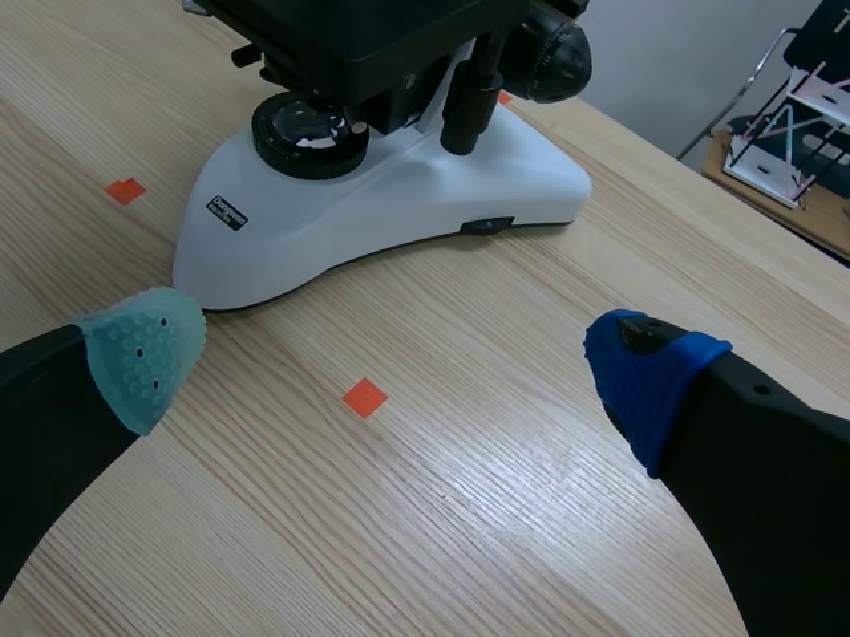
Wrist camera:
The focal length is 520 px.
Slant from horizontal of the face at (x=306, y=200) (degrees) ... 28 deg
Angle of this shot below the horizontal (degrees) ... 57 deg
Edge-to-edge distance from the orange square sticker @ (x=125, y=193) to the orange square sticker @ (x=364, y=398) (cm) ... 20 cm
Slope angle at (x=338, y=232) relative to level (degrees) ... 83 deg
